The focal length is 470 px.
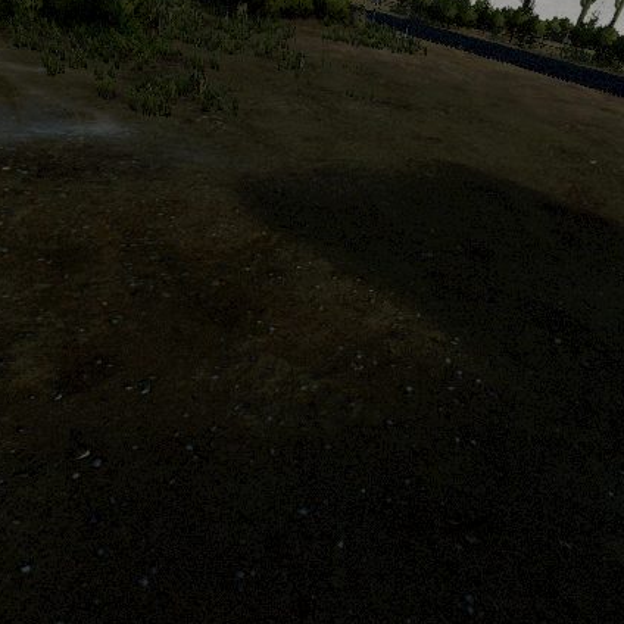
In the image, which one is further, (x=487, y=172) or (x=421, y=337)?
(x=487, y=172)

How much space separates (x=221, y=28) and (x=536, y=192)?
55.6 ft

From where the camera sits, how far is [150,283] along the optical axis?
4.75 meters

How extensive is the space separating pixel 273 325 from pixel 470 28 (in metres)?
43.2

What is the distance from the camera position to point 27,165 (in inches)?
262

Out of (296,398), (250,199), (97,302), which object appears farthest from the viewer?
(250,199)

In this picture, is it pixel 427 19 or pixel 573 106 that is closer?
pixel 573 106

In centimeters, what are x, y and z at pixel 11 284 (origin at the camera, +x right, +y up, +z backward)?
(-287, 24, -444)

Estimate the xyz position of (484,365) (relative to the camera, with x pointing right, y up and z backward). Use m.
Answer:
(1.61, -0.52, -4.43)

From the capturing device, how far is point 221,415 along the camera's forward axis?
3.49 m

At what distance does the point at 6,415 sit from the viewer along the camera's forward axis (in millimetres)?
3179

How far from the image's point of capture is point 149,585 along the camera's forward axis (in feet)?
7.85

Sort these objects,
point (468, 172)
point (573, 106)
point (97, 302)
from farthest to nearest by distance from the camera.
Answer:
point (573, 106) > point (468, 172) > point (97, 302)

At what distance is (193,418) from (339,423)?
110cm

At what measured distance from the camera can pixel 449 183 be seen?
9.00 m

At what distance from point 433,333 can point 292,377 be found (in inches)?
64.2

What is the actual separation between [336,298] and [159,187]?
3.29 meters

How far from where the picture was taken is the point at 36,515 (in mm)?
2590

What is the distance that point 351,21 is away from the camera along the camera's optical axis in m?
25.7

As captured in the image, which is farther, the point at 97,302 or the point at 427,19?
the point at 427,19

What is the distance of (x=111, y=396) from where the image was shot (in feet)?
11.5

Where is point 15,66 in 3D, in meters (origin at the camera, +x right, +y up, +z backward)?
(-7.06, 5.76, -11.59)

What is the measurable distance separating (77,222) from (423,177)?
603 cm
